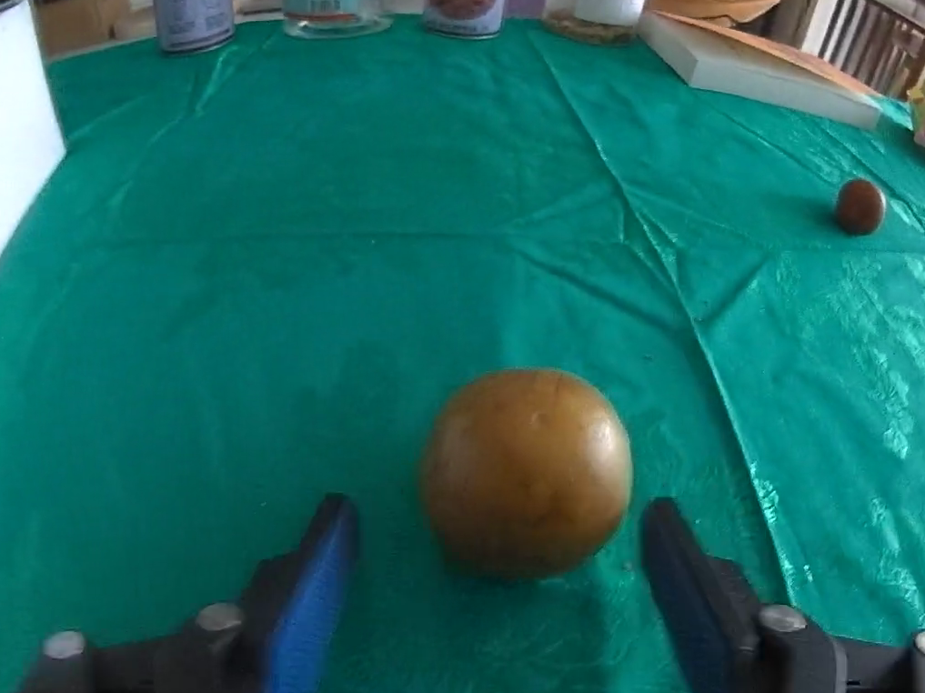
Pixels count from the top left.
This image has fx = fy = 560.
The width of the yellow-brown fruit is 4.3 cm.
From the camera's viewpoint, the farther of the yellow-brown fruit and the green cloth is the green cloth.
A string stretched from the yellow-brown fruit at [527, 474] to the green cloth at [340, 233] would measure 14.1 cm.
